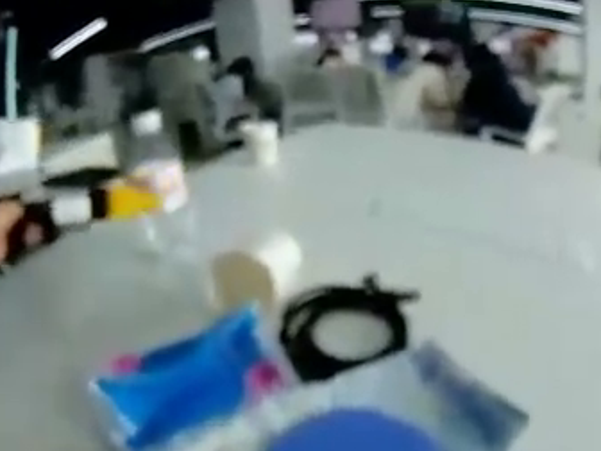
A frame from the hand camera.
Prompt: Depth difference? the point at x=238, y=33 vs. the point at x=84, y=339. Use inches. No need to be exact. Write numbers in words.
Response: one hundred seventy-five inches

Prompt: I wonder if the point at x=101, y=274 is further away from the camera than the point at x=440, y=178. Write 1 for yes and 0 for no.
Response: 0

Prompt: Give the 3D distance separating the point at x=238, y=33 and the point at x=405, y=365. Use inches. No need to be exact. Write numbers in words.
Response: two hundred thirteen inches

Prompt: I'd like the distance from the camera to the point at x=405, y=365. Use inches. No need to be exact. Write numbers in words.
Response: nine inches

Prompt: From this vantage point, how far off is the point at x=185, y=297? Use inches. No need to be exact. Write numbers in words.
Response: fourteen inches

